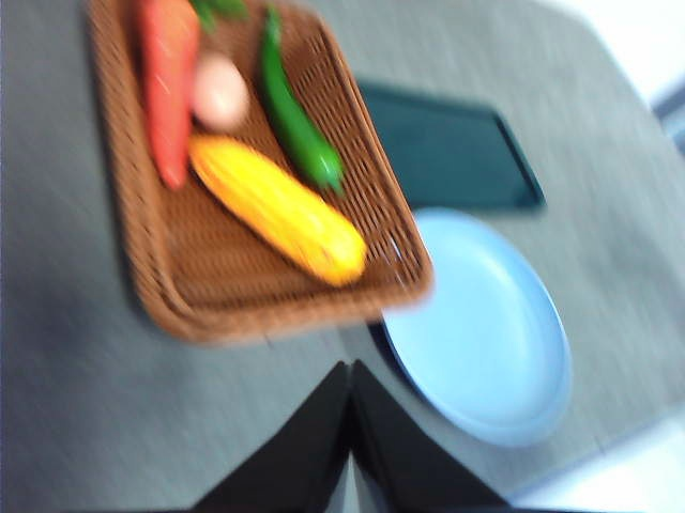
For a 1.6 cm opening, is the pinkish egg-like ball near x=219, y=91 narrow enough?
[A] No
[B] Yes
[A] No
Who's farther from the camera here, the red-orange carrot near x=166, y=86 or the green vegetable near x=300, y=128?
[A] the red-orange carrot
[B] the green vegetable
[B] the green vegetable
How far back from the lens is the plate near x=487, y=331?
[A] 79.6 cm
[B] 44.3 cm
[B] 44.3 cm
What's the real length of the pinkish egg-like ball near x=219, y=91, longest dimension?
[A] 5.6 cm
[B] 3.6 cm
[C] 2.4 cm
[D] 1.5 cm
[A] 5.6 cm
